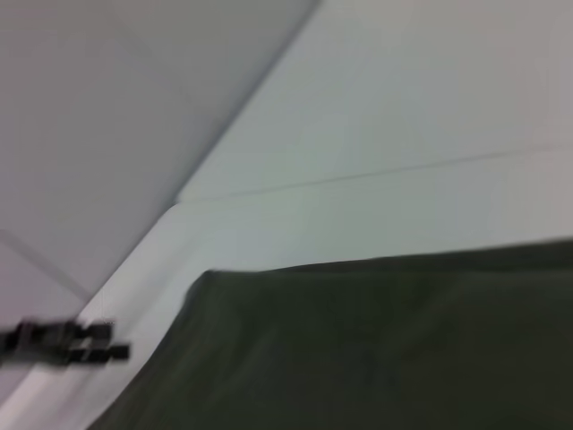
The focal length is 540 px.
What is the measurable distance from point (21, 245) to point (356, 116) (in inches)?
20.10

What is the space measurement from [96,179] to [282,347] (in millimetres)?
544

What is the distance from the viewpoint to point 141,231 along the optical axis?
895 mm

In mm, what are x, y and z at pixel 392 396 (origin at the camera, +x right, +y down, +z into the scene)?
(62, 111, 336)

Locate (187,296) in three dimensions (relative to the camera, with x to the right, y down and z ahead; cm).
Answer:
(-11.8, 9.0, 61.5)

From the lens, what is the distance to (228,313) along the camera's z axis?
0.526 metres

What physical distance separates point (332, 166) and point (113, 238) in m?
0.434

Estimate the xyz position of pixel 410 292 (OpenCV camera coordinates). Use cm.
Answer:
(8.5, 5.4, 38.7)

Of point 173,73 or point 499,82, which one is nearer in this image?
point 499,82

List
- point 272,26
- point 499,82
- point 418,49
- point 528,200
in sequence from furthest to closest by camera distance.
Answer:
point 272,26, point 418,49, point 499,82, point 528,200

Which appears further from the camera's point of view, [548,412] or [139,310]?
[139,310]

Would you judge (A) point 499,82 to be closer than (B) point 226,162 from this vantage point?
Yes

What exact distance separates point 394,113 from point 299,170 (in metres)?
0.133

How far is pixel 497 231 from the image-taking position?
37.1cm

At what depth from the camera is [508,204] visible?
0.381 meters

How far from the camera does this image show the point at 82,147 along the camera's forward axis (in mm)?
854

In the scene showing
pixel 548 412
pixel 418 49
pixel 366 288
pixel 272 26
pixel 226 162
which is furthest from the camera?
pixel 272 26

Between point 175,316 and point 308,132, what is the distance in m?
0.290

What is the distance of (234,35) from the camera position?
1.053 metres

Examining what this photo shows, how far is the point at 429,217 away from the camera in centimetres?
42.9

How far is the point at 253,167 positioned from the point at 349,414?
0.459 metres

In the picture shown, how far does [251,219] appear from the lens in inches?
25.59

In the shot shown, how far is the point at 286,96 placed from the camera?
87.0 cm
